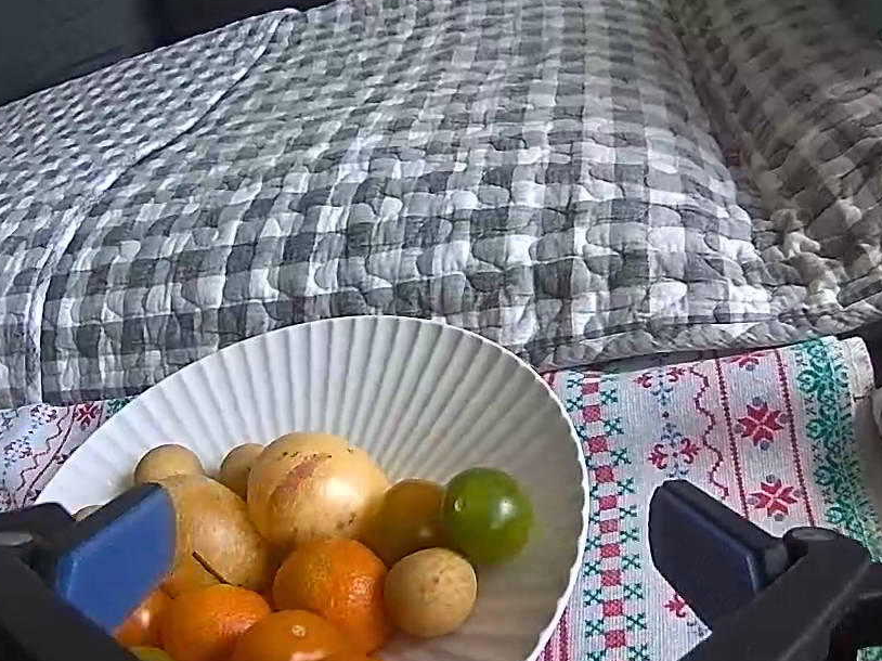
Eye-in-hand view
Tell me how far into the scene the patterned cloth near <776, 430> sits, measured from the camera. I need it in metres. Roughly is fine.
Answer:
0.25
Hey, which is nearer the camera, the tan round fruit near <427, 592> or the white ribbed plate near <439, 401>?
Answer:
tan round fruit
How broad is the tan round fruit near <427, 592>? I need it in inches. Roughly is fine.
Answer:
1
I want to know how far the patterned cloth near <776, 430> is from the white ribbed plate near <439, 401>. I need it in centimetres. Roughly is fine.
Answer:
12
